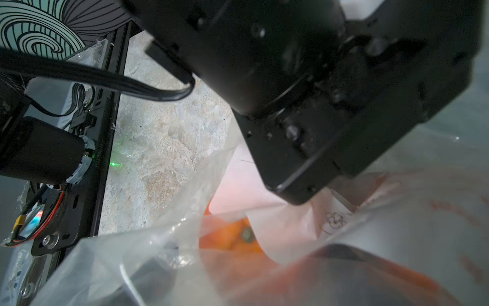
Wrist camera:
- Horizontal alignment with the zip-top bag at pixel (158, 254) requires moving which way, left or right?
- Left!
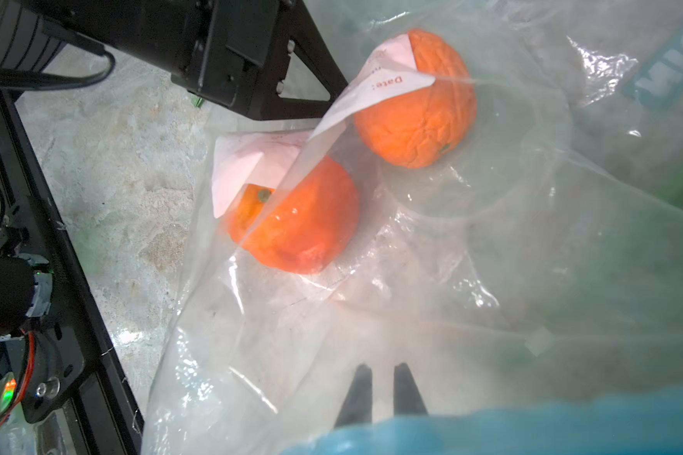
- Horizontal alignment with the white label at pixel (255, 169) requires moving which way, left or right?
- Left!
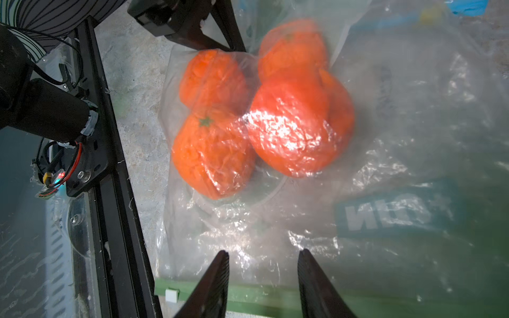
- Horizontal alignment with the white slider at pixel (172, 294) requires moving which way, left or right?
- Left!
